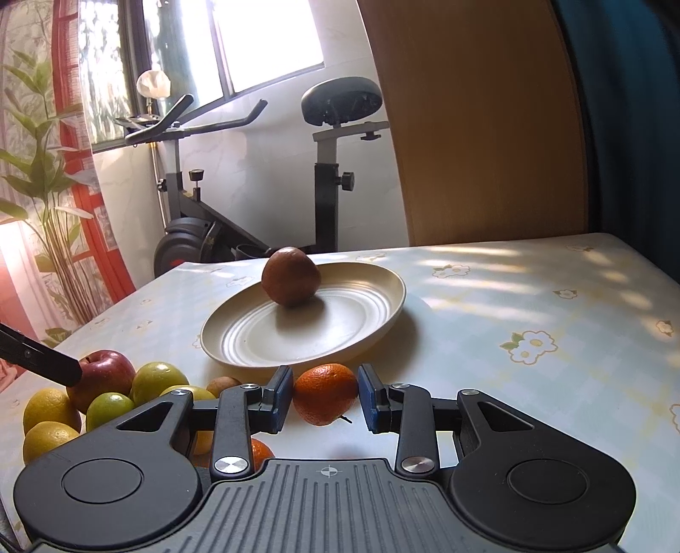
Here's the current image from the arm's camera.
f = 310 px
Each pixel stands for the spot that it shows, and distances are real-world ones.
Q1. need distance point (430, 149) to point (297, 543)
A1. 19.1 in

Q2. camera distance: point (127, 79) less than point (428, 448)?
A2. no

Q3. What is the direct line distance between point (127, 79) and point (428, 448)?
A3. 78.3 in

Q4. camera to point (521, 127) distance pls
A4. 13.7 in

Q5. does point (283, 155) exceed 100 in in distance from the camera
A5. no

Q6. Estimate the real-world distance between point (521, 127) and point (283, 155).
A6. 36.4 in

